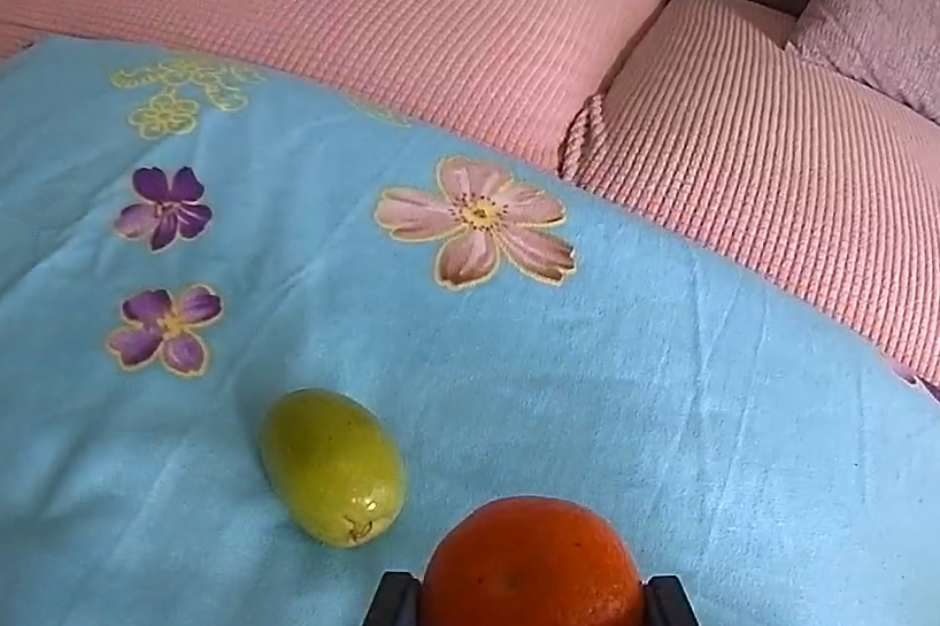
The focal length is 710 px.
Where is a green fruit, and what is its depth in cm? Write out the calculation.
Position in the image: (328, 455)
Edge pixels: (289, 394), (376, 536)
Size in pixels = sqrt((376 - 289)**2 + (536 - 394)**2) = 167 px
Physical size ~ 5.0 cm
Depth = focal length * physical size / size in pixels = 710 * 5.0 / 167 = 21.3 cm
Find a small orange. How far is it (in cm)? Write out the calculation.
Position in the image: (532, 594)
Edge pixels: (420, 607), (642, 607)
Size in pixels = 642 - 420 = 222 px
Physical size ~ 3.6 cm
Depth = focal length * physical size / size in pixels = 710 * 3.6 / 222 = 11.5 cm
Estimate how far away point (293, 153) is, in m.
0.295
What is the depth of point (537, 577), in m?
0.106
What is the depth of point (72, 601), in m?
0.170
